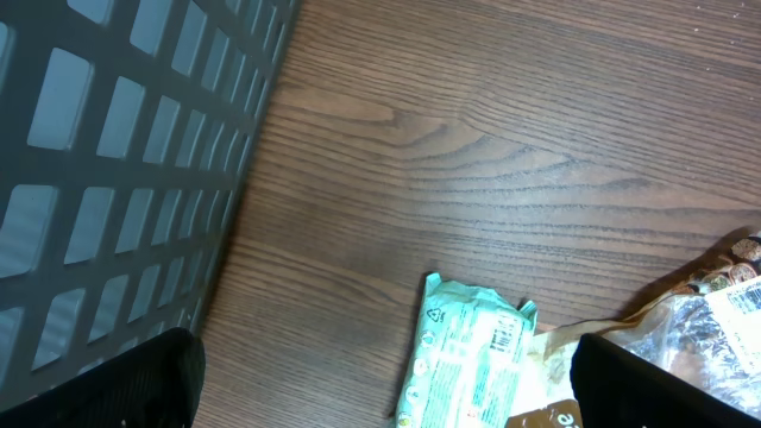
Prompt: If you covered the left half of this photo with your hand, would most of the grey basket at (138, 77) still be visible?
Response: no

Prompt: If this photo were rotated 180 degrees, which side would the grey basket at (138, 77) be on, right or left?
Response: right

